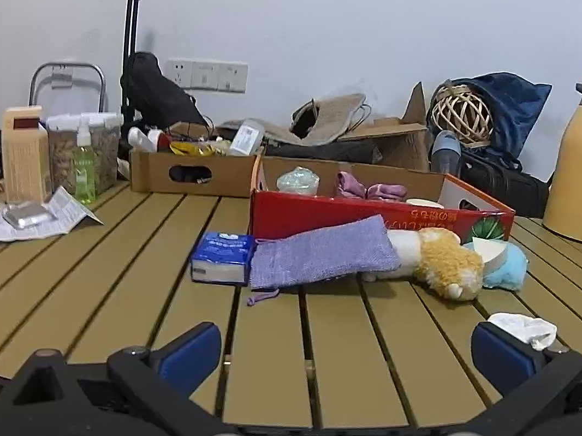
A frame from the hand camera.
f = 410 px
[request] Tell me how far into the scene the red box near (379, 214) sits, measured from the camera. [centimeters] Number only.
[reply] 42.9
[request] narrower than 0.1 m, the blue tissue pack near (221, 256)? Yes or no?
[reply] Yes.
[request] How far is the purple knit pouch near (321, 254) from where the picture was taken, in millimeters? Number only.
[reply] 371
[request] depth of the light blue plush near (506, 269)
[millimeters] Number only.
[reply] 422
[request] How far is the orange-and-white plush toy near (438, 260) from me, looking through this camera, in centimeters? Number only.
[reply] 39.1
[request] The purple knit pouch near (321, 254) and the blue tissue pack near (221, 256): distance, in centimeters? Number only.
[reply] 9.3
